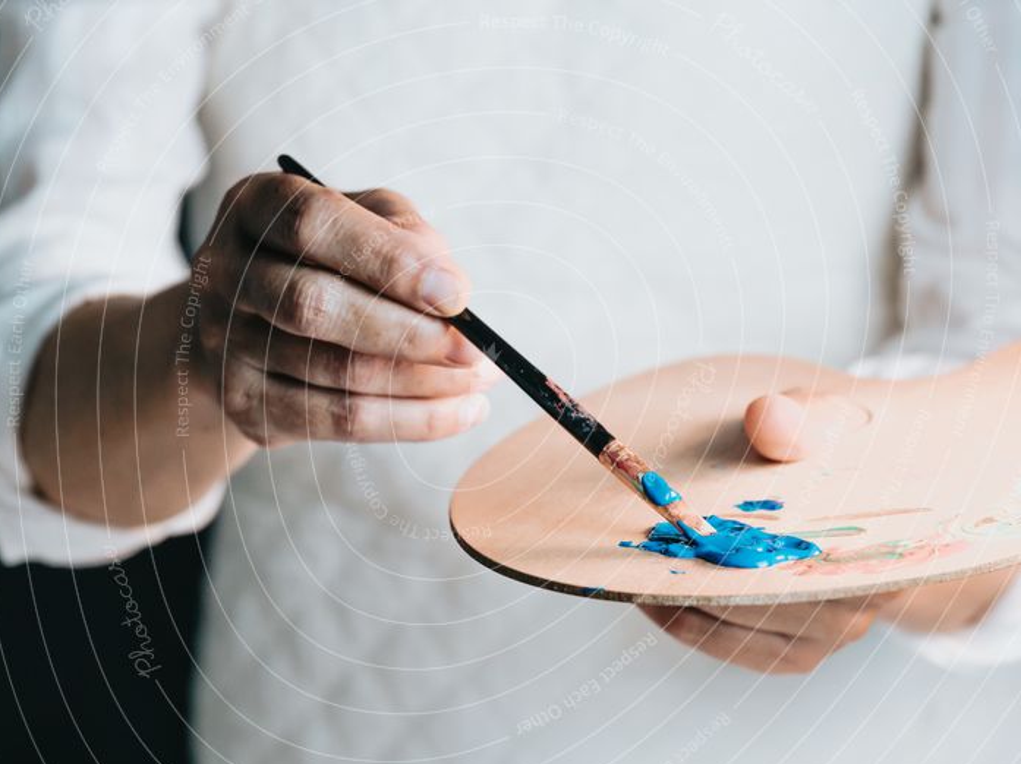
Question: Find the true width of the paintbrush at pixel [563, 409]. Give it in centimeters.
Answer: About 0.9 centimeters across.

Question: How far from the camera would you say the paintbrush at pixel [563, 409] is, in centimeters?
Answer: That's 52.4 centimeters.

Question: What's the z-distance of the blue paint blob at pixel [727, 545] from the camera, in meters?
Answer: It's 0.477 meters away.

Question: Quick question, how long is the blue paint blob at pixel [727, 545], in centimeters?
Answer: around 6.0 centimeters

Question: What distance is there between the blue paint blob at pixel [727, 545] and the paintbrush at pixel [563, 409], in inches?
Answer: roughly 3.1 inches

